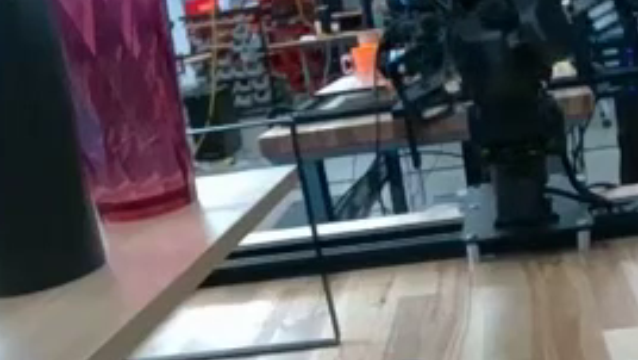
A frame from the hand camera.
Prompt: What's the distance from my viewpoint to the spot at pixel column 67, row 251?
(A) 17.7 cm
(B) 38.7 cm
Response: B

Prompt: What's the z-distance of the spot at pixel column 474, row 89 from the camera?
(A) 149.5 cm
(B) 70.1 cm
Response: B

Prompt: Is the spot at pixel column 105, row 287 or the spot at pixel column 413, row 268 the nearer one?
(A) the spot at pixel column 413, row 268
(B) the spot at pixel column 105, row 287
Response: B

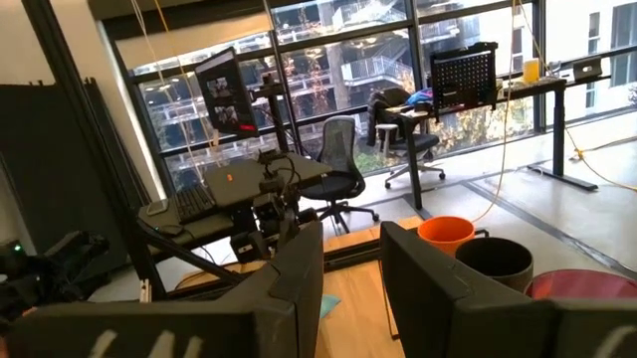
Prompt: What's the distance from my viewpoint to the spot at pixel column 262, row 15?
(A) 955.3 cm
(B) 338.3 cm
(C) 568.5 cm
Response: B

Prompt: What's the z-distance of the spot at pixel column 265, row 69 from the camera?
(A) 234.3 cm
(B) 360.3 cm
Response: B

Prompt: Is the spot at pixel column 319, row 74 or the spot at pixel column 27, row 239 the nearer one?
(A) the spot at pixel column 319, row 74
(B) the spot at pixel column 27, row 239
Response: B

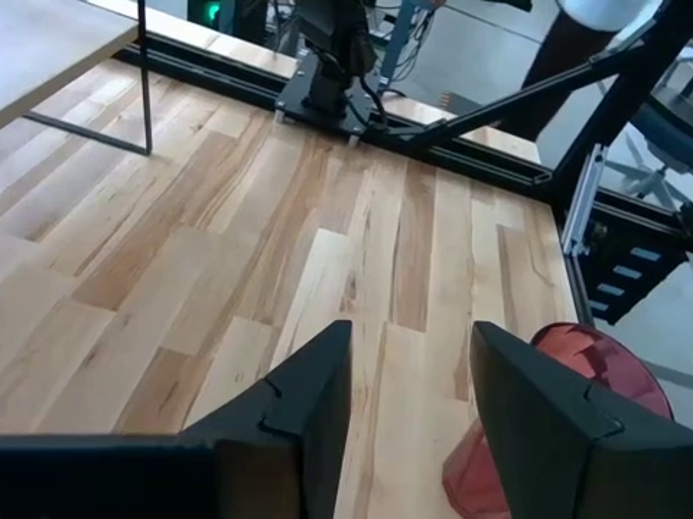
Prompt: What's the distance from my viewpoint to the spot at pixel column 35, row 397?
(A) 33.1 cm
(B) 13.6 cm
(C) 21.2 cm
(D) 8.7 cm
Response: A

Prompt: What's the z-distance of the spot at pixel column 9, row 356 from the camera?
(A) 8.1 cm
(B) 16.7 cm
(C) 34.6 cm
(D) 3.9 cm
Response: C

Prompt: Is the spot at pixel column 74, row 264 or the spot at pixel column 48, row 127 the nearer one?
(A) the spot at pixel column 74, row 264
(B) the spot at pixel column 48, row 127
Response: A

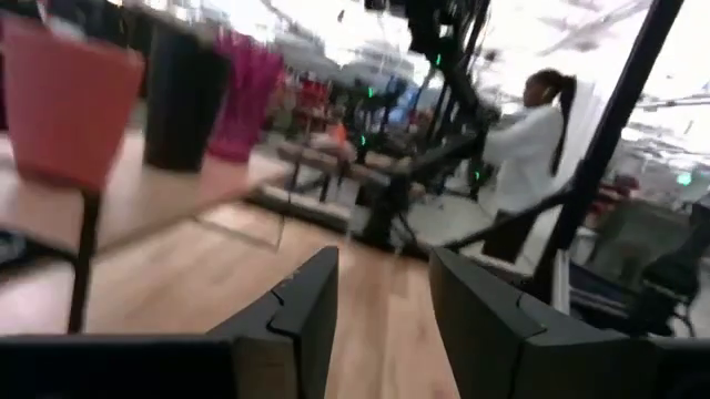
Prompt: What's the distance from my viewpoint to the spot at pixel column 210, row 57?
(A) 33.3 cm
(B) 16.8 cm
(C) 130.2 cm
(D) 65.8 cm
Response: A

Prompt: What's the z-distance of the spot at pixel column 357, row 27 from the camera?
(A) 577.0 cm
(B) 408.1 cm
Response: B

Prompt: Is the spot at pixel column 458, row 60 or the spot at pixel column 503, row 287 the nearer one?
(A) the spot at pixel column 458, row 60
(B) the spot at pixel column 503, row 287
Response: B

